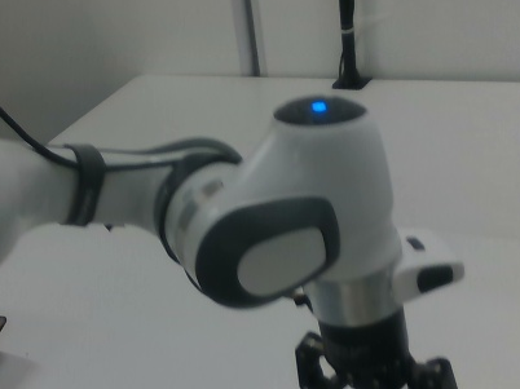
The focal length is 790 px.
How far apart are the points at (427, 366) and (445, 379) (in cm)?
1.8
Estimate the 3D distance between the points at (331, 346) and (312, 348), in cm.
6.4
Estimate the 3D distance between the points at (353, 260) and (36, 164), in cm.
25.3
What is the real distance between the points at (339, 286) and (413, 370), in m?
0.124
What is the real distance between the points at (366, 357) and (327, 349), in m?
0.038
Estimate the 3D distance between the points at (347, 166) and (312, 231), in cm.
5.5
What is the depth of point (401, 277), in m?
0.628
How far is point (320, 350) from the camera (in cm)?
73.9
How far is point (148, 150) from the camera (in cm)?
66.8
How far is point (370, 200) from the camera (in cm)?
58.7
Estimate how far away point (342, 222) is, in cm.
58.9
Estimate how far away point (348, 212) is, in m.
0.585
